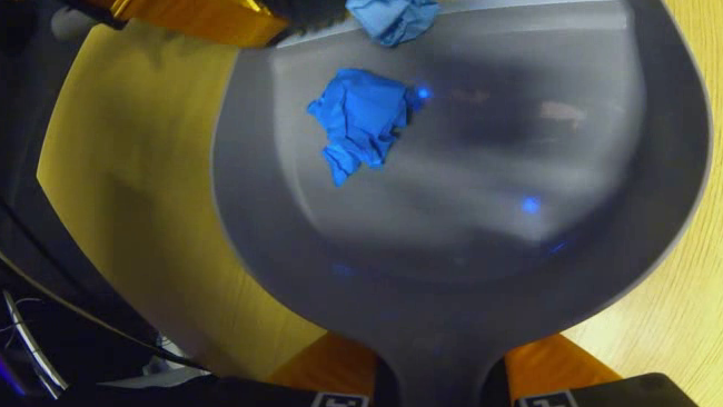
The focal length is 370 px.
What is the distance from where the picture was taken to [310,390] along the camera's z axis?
0.081m

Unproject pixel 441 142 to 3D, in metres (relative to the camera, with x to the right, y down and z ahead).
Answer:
(0.034, -0.029, 0.147)

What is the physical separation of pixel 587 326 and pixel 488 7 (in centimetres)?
16.6

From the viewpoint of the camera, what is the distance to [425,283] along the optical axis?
14.5 cm

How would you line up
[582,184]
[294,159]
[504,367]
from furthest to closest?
[294,159]
[582,184]
[504,367]

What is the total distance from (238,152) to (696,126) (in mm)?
191

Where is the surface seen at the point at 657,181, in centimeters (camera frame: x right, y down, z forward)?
(10.8, -0.5, 9.8)

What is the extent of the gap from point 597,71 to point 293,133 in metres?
0.149

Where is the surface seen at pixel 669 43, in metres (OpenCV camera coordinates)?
(0.119, -0.068, 0.086)

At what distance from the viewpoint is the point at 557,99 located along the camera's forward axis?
12.7 cm

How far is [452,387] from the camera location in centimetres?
9.2

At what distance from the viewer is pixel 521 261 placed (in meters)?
0.132

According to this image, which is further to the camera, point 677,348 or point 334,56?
point 334,56

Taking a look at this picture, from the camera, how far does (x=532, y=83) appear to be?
13.0 cm

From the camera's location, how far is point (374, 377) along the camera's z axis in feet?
0.307

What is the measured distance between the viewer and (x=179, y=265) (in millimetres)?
221

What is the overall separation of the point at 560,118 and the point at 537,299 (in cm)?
8.5

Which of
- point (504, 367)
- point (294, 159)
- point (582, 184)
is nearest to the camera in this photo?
point (504, 367)

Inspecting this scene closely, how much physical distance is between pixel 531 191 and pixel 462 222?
0.106 ft

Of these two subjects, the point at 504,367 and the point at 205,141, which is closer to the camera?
the point at 504,367

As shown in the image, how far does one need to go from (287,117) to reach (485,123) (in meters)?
0.098

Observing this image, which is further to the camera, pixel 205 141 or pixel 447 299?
pixel 205 141

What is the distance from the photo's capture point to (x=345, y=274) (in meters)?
0.152
